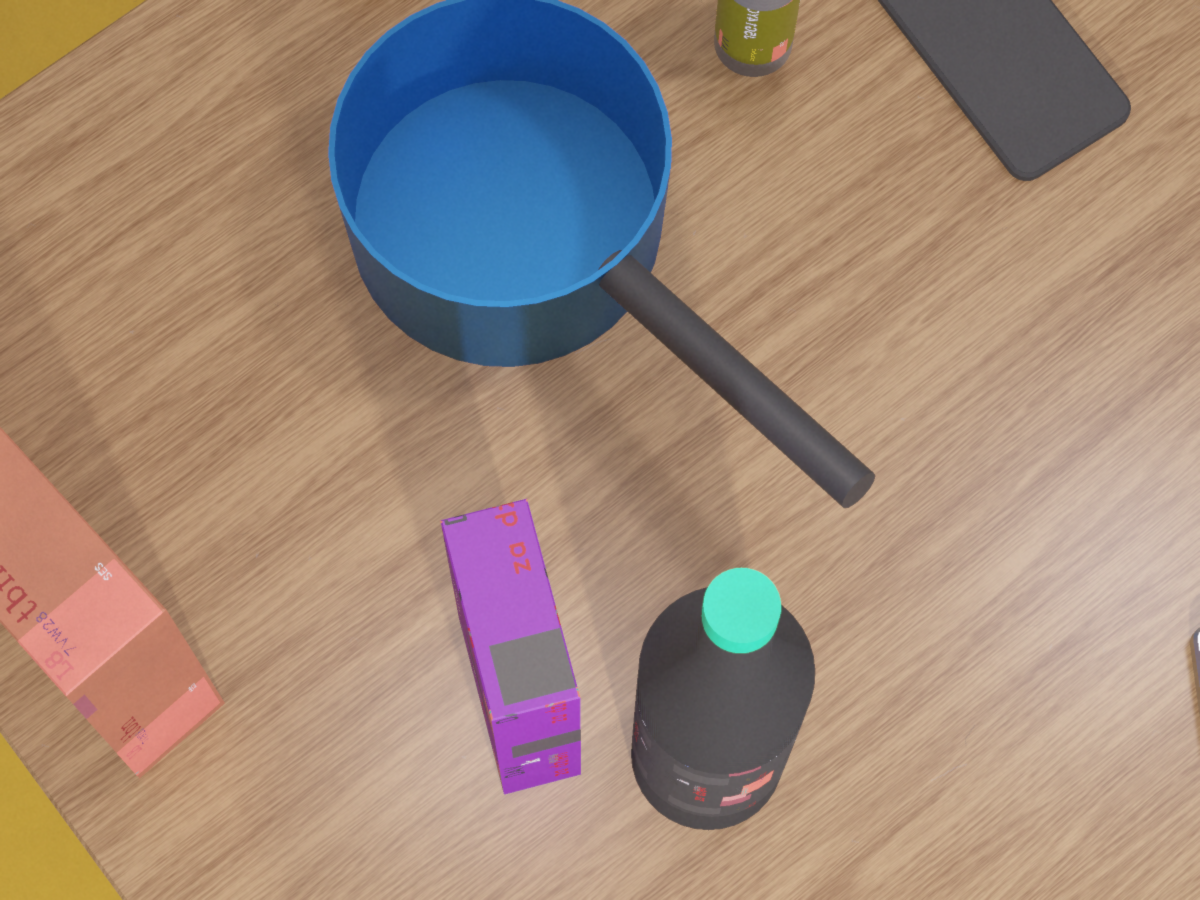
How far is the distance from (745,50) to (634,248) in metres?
0.162

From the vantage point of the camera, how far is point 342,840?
1282mm

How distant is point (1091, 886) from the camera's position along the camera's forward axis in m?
1.277

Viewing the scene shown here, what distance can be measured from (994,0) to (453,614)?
445 millimetres

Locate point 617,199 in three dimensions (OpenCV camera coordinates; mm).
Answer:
(9, -132, 1381)

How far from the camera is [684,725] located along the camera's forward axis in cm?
109.8

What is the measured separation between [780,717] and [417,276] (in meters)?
0.379

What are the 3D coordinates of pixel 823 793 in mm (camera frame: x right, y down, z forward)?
(110, 170, 1290)

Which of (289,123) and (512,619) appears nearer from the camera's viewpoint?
(512,619)

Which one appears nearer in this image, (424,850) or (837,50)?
(424,850)

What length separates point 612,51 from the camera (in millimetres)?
1323

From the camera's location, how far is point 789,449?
4.017 ft

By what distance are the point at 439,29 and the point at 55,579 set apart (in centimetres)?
37.6

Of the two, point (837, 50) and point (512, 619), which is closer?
point (512, 619)

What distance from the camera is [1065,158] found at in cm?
138.8

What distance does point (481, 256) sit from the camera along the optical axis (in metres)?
1.371

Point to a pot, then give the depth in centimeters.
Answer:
(532, 203), 138.0 centimeters

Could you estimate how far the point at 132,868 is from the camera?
1277 millimetres
